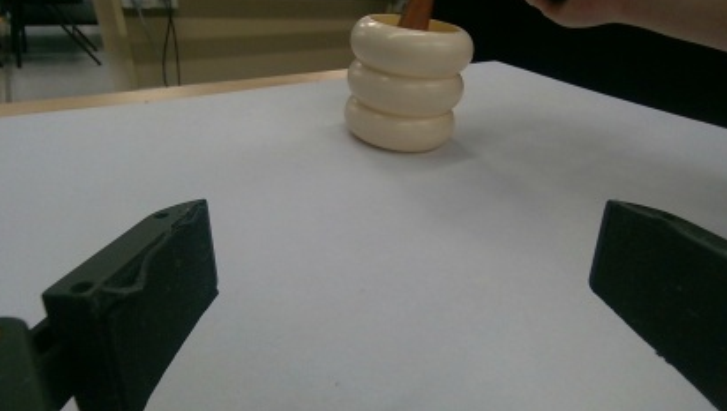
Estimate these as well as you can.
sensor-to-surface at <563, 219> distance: 27.5 cm
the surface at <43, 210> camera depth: 22.1 cm
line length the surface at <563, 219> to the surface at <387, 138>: 15.0 cm
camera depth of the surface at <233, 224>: 23.0 cm
